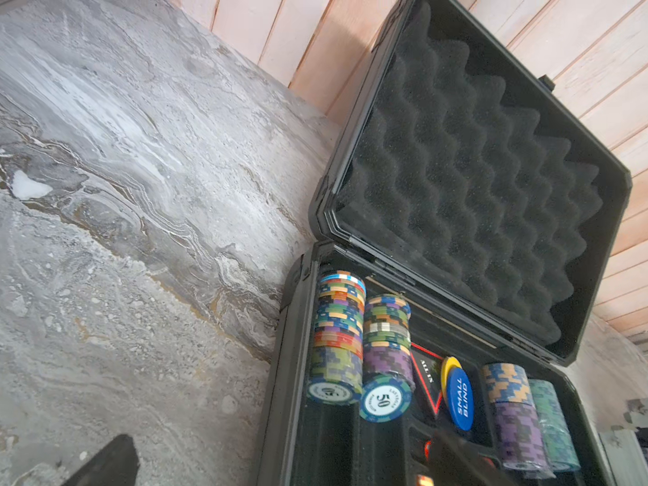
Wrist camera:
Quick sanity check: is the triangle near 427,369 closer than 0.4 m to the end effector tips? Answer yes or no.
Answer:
Yes.
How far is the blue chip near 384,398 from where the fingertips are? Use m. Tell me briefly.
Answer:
Approximately 0.135 m.
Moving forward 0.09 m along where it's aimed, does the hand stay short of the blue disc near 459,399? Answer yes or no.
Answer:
Yes.
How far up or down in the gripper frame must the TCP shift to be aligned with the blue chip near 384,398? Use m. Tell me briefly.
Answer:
You'd move 0.077 m down.
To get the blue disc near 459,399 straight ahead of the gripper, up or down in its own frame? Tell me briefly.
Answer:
The gripper should go down.
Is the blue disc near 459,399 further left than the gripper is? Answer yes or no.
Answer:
No.
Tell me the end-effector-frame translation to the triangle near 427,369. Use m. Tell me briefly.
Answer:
Move 0.122 m right, 0.095 m down and 0.133 m forward.
